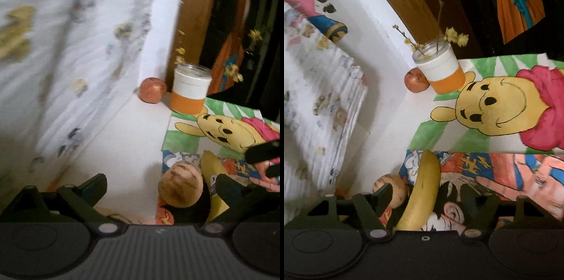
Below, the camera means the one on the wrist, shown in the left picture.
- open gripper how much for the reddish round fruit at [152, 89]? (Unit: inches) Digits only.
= 2.4
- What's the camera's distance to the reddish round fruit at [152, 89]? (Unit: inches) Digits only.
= 16.1
